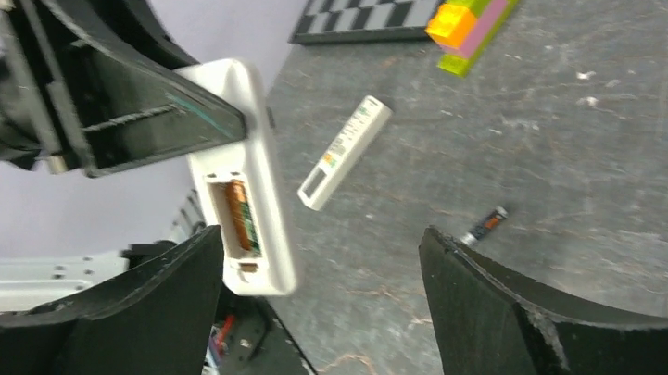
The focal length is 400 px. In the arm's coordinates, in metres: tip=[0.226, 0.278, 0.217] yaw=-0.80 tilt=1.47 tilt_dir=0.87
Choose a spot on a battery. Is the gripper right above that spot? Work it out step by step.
Battery: pixel (496, 218)
Spot straight below the gripper: (533, 321)
Error right in the image ≈ -0.005 m
Error up in the image ≈ 0.079 m
Image right, in the arm's axes = (cos(yaw), sin(yaw)) = (cos(-0.80), sin(-0.80)) = (0.697, -0.717)
Image up, in the arm's axes = (-sin(yaw), cos(yaw)) = (0.717, 0.697)
Move = error right × image right + error up × image up = -0.005 × (0.697, -0.717) + 0.079 × (0.717, 0.697) = (0.053, 0.059) m
Goal = tip + move = (0.226, 0.278) + (0.053, 0.059) = (0.279, 0.337) m
Distance to move = √(0.053² + 0.059²) = 0.079 m
Lined up (within 0.02 m)? 0.079 ≥ 0.02, so no
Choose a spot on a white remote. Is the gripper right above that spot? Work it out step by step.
White remote: pixel (361, 128)
Spot straight below the gripper: (533, 321)
Error right in the image ≈ -0.122 m
Error up in the image ≈ 0.229 m
Image right, in the arm's axes = (cos(yaw), sin(yaw)) = (cos(-0.80), sin(-0.80)) = (0.697, -0.717)
Image up, in the arm's axes = (-sin(yaw), cos(yaw)) = (0.717, 0.697)
Move = error right × image right + error up × image up = -0.122 × (0.697, -0.717) + 0.229 × (0.717, 0.697) = (0.079, 0.247) m
Goal = tip + move = (0.226, 0.278) + (0.079, 0.247) = (0.305, 0.525) m
Distance to move = √(0.079² + 0.247²) = 0.259 m
Lined up (within 0.02 m)? 0.259 ≥ 0.02, so no
